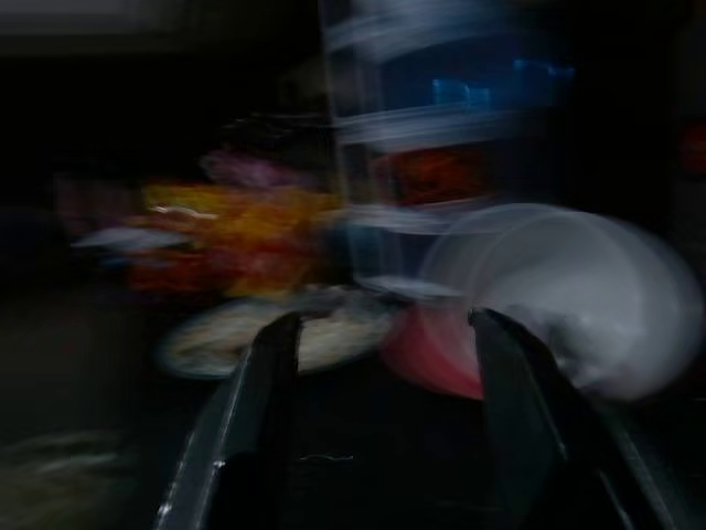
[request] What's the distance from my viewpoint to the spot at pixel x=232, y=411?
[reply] I'd say 71mm.
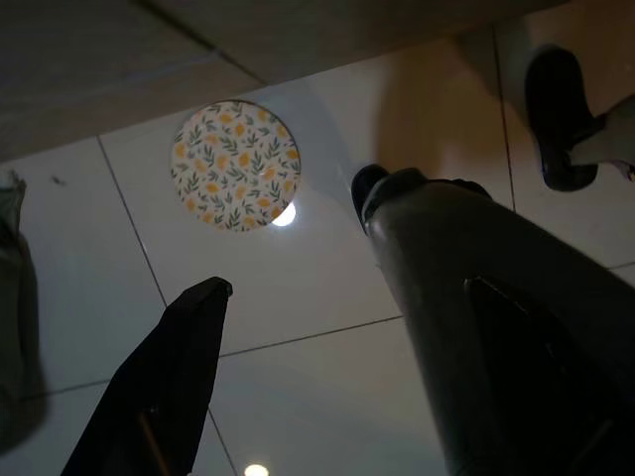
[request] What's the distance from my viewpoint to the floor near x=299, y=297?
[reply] I'd say 674mm.
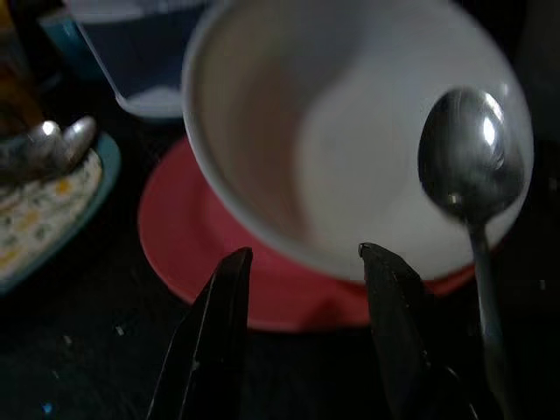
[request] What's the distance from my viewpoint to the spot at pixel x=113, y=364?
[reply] I'd say 169mm.
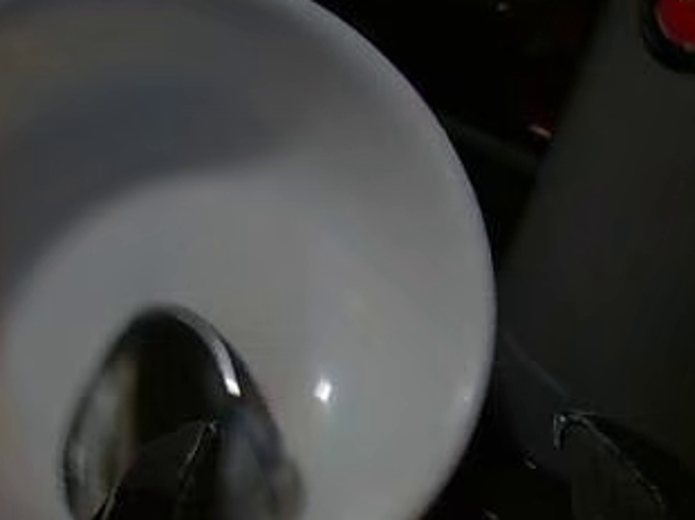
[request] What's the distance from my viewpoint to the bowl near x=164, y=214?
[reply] I'd say 232mm.
